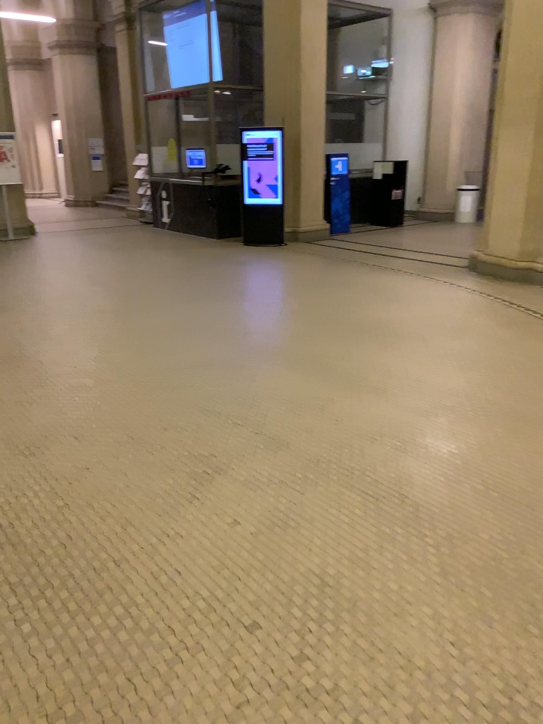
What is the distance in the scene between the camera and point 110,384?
4039 mm

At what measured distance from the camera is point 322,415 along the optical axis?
3531mm

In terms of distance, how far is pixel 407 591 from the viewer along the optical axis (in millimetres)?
2133

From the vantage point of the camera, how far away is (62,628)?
1.98m

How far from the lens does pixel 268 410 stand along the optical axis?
11.8 ft

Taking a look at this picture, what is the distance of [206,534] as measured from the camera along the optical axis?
8.05ft

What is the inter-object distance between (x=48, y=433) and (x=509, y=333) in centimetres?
363

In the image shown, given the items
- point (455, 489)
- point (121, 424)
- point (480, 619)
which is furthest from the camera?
point (121, 424)

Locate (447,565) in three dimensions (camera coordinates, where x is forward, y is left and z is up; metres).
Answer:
(2.26, -0.66, -0.80)

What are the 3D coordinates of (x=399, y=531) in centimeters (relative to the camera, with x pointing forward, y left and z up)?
(246, -53, -73)

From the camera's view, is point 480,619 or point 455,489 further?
point 455,489

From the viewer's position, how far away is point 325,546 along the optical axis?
2.38 metres

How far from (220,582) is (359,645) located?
55cm

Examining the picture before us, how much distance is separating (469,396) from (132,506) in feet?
7.29

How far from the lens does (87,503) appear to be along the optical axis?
268 cm

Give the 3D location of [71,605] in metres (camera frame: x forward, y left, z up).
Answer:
(2.08, 0.69, -0.87)

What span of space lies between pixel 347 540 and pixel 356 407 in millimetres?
1319

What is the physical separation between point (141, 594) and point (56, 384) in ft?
7.41

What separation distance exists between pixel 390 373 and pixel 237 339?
1337mm

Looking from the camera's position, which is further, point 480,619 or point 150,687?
point 480,619

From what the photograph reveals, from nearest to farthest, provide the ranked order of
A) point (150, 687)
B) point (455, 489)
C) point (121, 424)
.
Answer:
point (150, 687) → point (455, 489) → point (121, 424)

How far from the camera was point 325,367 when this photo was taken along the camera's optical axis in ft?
14.0
